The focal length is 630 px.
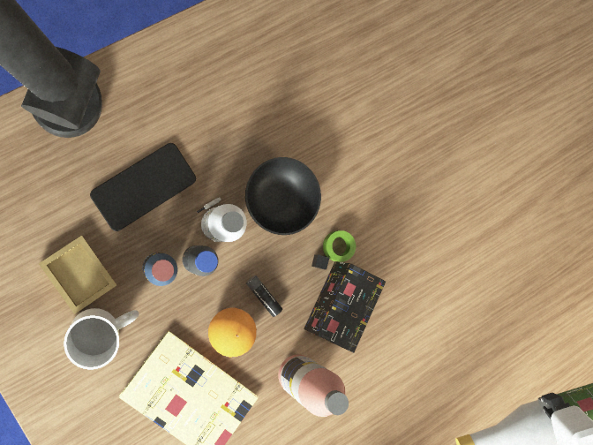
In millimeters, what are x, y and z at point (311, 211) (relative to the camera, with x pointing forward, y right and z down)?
(1008, 24, -18)

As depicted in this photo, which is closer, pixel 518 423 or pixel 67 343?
pixel 518 423

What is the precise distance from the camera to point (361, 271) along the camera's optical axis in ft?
3.22

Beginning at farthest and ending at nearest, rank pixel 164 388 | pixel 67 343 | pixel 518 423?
pixel 164 388
pixel 67 343
pixel 518 423

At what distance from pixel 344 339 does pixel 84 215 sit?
0.44 metres

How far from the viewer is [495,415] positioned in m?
1.13

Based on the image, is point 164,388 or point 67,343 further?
point 164,388

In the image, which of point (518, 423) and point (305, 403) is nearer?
point (518, 423)

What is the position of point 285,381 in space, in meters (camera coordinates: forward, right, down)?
(0.978, -0.017, 0.247)

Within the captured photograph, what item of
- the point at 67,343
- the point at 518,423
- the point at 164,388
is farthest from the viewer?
the point at 164,388

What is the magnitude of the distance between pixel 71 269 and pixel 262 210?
1.019ft

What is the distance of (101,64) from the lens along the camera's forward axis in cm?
95.7

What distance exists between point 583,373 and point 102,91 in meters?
0.97

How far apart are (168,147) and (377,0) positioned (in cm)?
44.3

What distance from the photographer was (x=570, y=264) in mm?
1180

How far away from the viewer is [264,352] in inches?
39.96

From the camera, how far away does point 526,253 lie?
3.789ft

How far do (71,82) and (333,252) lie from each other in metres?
0.48

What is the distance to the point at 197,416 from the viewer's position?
3.180 feet

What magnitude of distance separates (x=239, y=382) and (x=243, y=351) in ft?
0.26

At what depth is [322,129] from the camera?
41.51 inches

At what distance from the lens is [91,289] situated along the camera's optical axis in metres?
0.94

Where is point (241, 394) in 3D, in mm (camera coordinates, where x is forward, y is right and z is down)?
(990, -87, 270)
